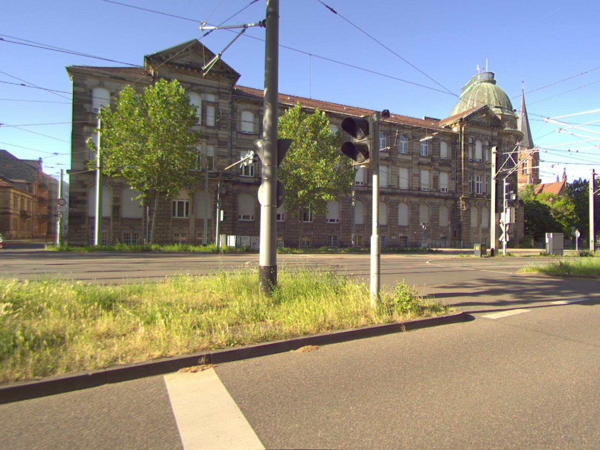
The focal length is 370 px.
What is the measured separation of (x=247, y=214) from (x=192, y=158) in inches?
404

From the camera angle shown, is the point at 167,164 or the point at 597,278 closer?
the point at 597,278

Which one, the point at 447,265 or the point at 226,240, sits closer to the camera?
the point at 447,265

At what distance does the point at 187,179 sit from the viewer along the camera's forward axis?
3228 centimetres

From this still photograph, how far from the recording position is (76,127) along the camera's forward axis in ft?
109

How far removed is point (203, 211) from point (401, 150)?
2874 cm

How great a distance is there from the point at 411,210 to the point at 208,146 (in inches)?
1063

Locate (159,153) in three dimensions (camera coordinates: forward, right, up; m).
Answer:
(29.83, -11.28, 5.50)

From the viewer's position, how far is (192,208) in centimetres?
3614

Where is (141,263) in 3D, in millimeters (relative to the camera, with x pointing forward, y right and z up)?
(13435, -5717, -1324)

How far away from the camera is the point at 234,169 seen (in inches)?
1537

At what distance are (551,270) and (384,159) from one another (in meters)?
34.7

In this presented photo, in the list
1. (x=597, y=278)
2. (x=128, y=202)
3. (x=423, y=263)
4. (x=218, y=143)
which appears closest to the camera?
(x=597, y=278)

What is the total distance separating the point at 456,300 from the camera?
765 centimetres

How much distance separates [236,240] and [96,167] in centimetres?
1176

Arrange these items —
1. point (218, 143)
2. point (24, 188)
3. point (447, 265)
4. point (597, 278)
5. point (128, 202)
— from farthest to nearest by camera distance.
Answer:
point (24, 188) > point (218, 143) > point (128, 202) > point (447, 265) > point (597, 278)

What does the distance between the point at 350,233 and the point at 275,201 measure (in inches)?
1224

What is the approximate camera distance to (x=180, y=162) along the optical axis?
32271 millimetres

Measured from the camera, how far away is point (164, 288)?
700 cm

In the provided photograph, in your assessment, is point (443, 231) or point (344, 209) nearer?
point (344, 209)

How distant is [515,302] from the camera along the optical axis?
7.55 meters

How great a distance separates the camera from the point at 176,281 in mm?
7721

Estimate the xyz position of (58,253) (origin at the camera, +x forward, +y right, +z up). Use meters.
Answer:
(17.90, -11.59, -1.33)
